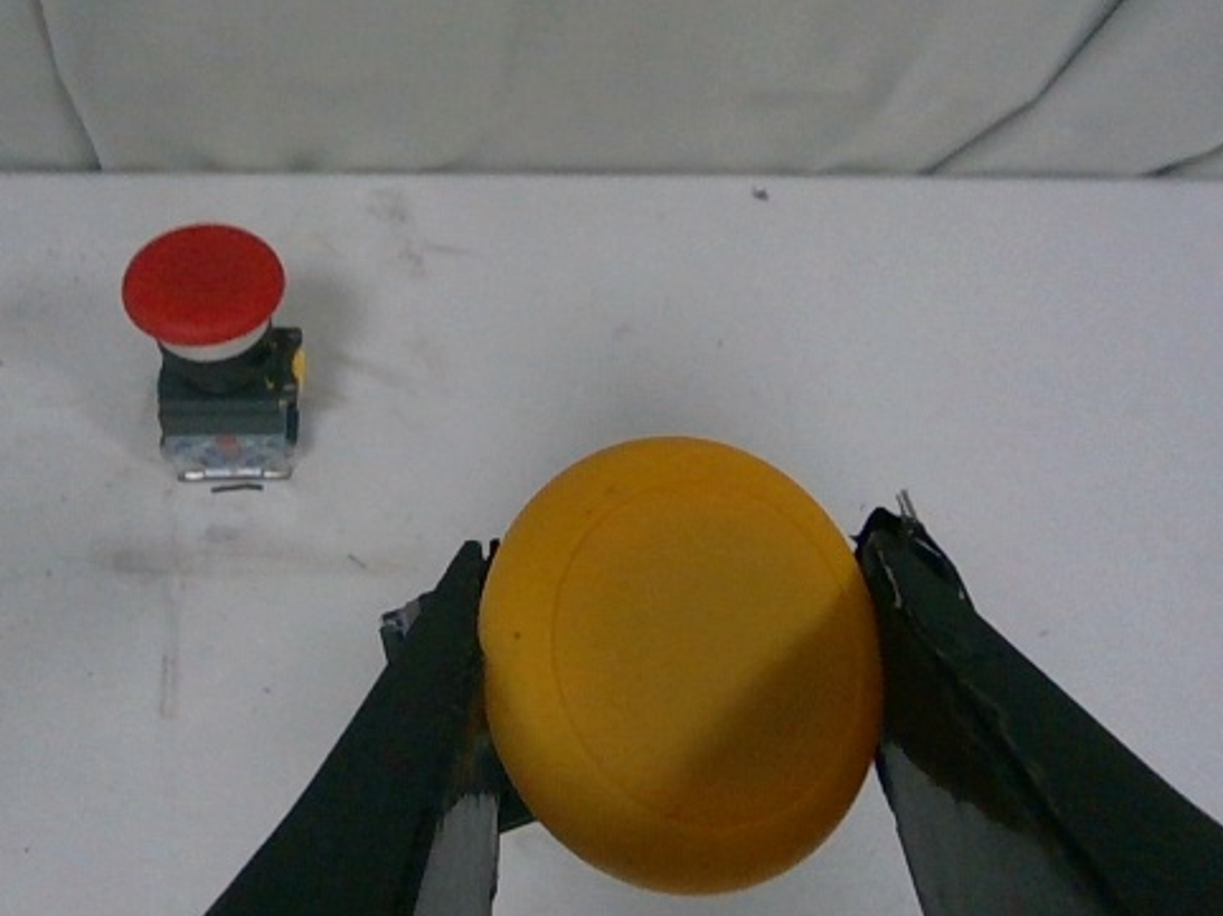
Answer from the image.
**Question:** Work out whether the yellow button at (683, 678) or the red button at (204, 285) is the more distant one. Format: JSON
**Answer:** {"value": "red button"}

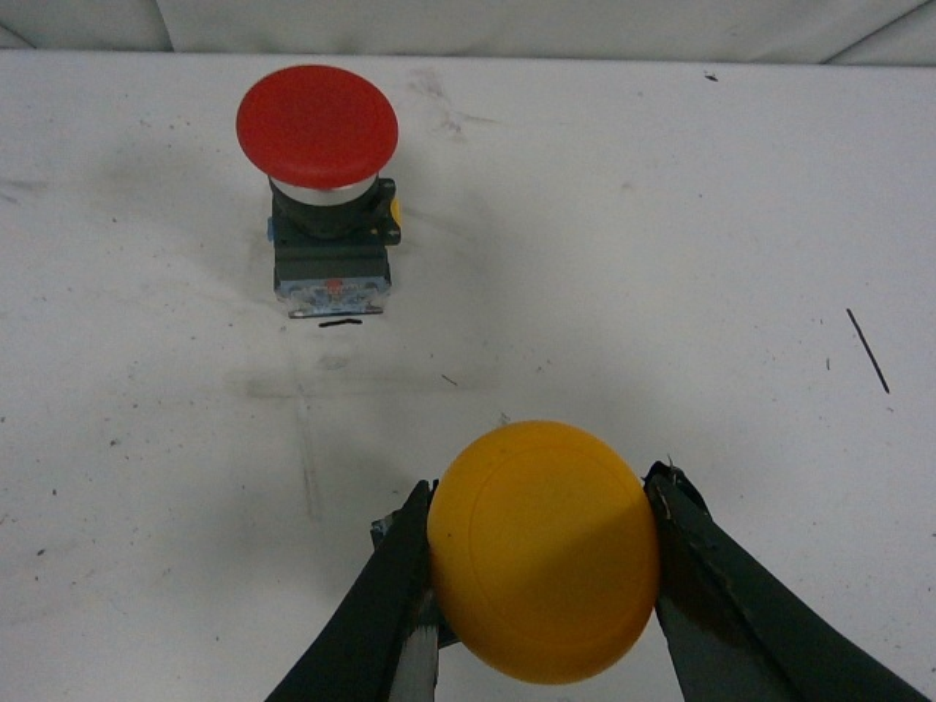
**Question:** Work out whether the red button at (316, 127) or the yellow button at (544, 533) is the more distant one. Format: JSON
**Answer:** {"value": "red button"}

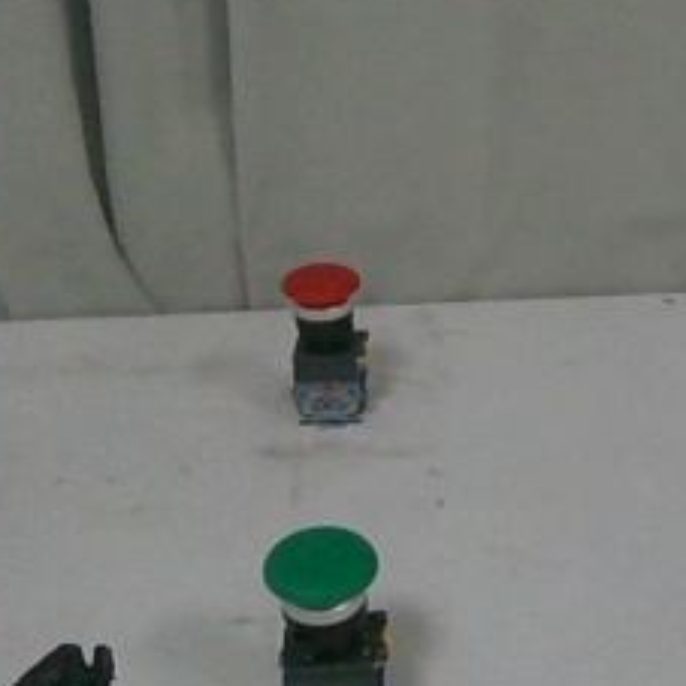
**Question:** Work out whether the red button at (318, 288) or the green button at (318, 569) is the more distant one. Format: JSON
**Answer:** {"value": "red button"}

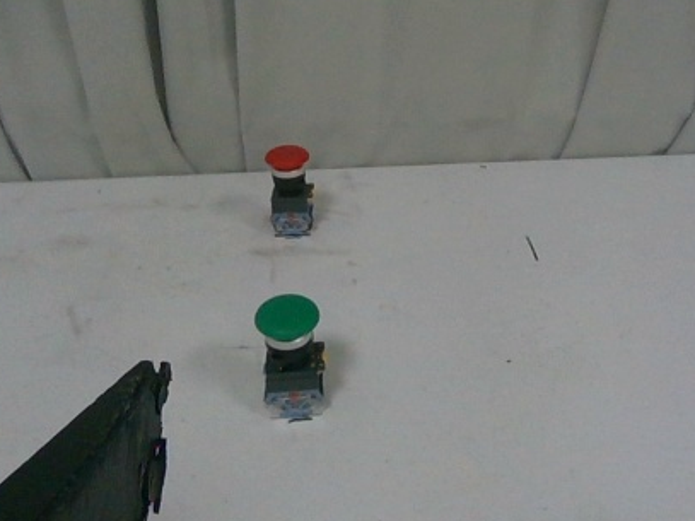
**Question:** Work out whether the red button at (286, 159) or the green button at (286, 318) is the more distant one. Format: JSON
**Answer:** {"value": "red button"}

